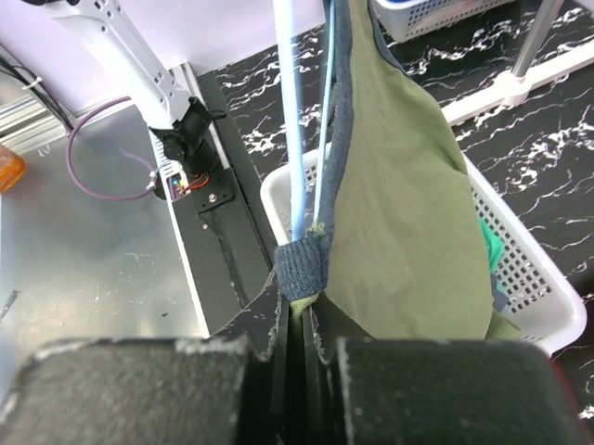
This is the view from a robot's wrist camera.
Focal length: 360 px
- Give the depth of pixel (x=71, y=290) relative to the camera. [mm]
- It's 614 mm away.
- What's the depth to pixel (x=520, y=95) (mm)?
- The depth is 602 mm.
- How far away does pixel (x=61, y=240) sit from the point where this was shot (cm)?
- 66.8 cm, roughly.
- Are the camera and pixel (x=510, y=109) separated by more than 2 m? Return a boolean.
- False
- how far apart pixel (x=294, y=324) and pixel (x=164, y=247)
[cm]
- Best guess: 57.0 cm.
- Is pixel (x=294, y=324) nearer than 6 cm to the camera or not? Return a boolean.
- False
